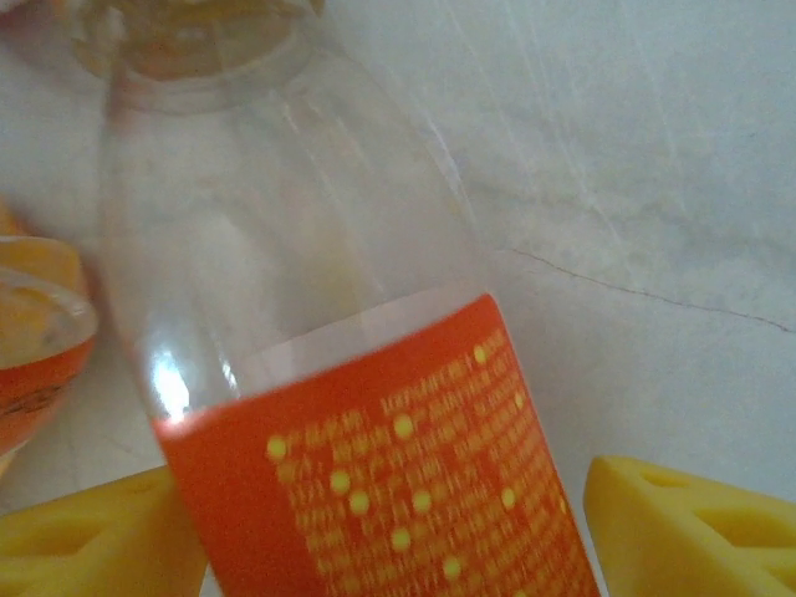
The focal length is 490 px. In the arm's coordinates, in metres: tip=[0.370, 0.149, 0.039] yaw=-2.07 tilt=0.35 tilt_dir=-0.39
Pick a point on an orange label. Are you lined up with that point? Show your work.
Orange label: at (374, 499)
Going straight down, the gripper lands at: (403, 437)
Gap right in the image ≈ -0.001 m
Gap up in the image ≈ 0.015 m (as if seen from straight overhead; perspective puts the point's pixel below the landing spot)
Image right, in the arm's axes = (cos(yaw), sin(yaw)) = (cos(-2.07), sin(-2.07)) = (-0.479, -0.878)
Image up, in the arm's axes = (-sin(yaw), cos(yaw)) = (0.878, -0.479)
Move = gap right × image right + gap up × image up = -0.001 × (-0.479, -0.878) + 0.015 × (0.878, -0.479) = (0.014, -0.006) m
New position = tip + move = (0.370, 0.149) + (0.014, -0.006) = (0.384, 0.143) m
Length of the move = √(0.014² + (-0.006)²) = 0.015 m
Lined up (within 0.02 m)? 0.015 < 0.02, so yes
